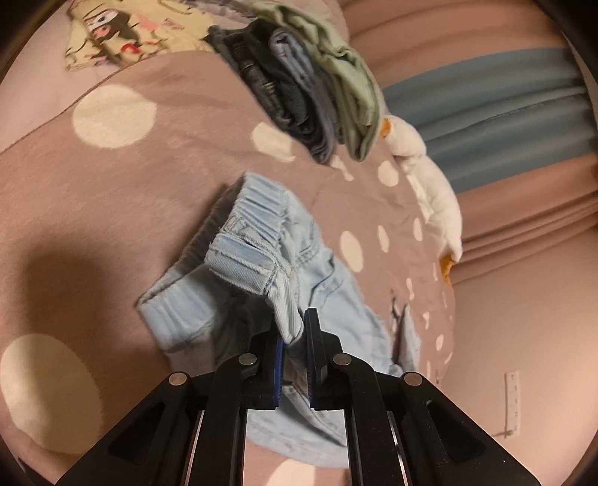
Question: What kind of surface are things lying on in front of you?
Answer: A bed with polka-dot bedding

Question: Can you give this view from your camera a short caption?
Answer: A gripper holds a pair of light blue jeans by the waistband, with more clothes lying nearby.

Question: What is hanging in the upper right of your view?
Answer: It's a pinkish curtain with a wide blue-grey band.

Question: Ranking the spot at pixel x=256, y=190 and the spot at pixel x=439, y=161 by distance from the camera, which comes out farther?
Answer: the spot at pixel x=439, y=161

